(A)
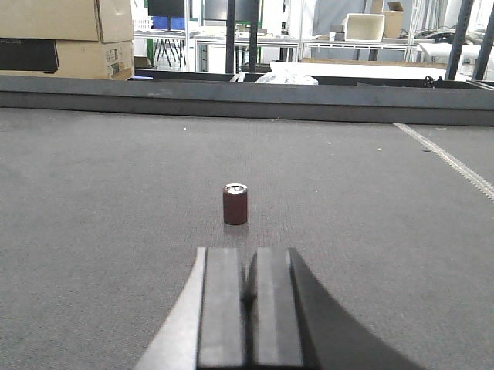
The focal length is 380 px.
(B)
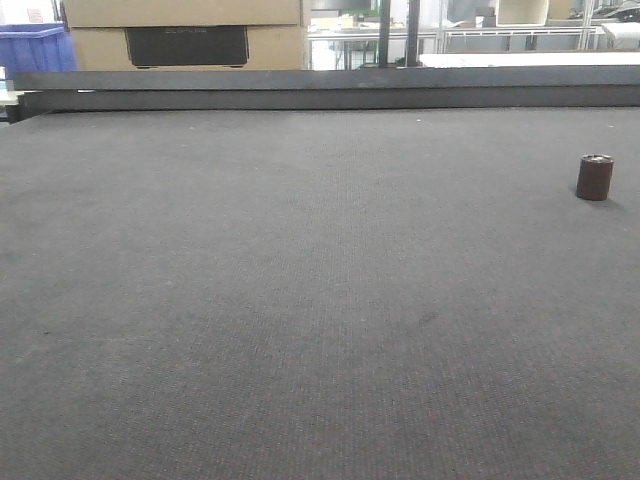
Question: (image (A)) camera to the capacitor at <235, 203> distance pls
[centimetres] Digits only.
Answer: 44.6

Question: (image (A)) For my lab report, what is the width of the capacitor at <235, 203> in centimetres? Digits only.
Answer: 2.8

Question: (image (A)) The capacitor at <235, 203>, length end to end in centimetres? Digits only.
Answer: 5.0

